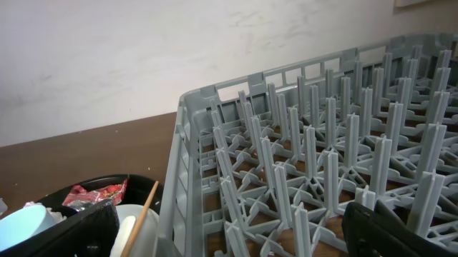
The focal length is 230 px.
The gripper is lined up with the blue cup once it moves twenty-two centimetres left and thirteen centimetres down.
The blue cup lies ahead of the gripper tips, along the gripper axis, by eleven centimetres.
